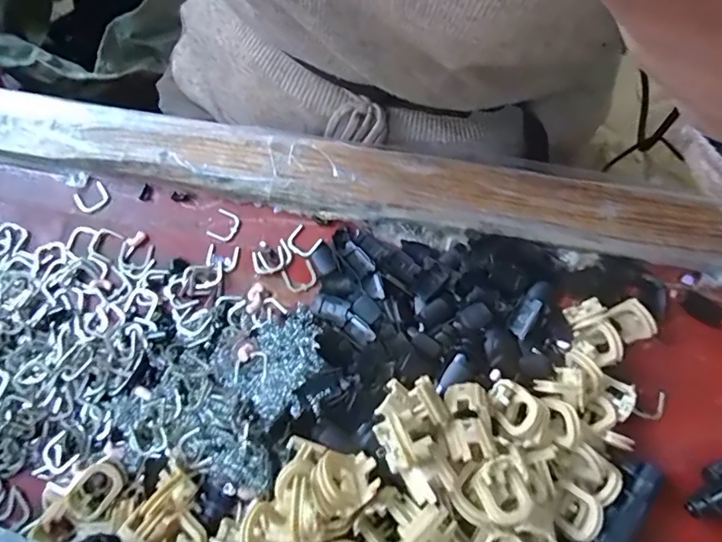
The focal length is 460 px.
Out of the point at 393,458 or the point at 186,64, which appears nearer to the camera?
the point at 393,458

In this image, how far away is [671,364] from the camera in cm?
27.9

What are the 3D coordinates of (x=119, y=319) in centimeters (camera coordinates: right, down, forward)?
(-14.3, 2.8, 27.4)

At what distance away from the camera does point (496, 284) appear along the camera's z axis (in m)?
0.279

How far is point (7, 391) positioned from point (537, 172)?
1.095ft

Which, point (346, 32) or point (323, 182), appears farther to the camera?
point (323, 182)

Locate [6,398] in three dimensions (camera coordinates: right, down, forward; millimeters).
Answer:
(-195, 69, 256)

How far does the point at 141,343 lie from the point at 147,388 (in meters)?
0.027

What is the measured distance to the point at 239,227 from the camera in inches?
11.52

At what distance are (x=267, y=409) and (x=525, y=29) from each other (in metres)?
0.214

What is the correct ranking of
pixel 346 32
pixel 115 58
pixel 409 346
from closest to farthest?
pixel 346 32, pixel 409 346, pixel 115 58

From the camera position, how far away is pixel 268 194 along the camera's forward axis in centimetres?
28.7

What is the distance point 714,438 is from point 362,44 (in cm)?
28.0

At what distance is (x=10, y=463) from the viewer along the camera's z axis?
259 mm

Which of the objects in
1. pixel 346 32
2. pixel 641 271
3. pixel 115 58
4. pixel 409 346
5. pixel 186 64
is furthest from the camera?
pixel 115 58

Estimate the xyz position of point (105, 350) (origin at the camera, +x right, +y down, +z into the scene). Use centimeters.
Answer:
(-14.7, 4.5, 26.6)

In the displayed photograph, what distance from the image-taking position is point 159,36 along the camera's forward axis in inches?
19.33

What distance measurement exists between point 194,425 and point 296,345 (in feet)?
0.222

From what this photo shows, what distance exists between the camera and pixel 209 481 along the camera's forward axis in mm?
249

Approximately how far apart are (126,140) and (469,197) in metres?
0.222

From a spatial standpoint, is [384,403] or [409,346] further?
[409,346]

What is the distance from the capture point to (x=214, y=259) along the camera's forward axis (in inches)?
11.31

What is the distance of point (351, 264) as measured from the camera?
0.927 feet
